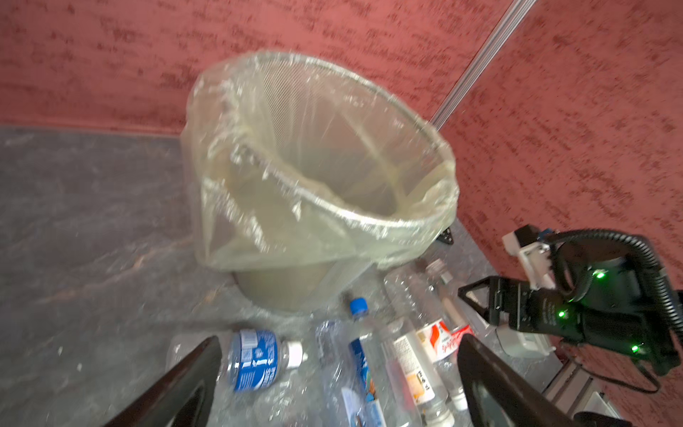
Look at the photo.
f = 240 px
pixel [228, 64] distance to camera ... 22.9 centimetres.
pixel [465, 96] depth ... 78.6 centimetres.
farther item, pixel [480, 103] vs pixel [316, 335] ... Pixel [480, 103].
